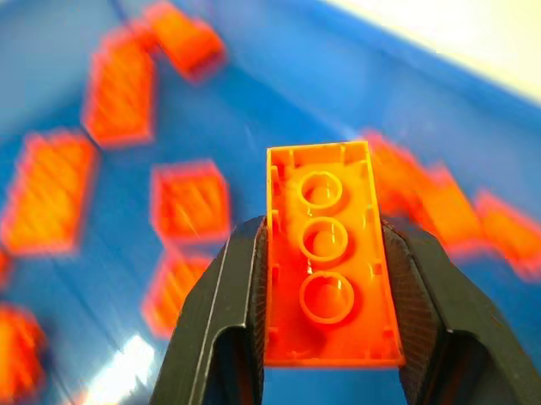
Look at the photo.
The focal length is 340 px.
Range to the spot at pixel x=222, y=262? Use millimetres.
About 73 millimetres from the camera.
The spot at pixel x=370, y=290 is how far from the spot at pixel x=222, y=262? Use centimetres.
Around 3.7 centimetres, point to point.
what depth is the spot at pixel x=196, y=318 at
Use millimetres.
Close to 61 millimetres.
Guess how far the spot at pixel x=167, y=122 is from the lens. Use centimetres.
20.4 centimetres, roughly.
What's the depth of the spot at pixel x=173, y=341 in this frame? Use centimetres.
The depth is 5.8 centimetres.
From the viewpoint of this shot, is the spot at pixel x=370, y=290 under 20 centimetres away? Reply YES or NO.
YES.
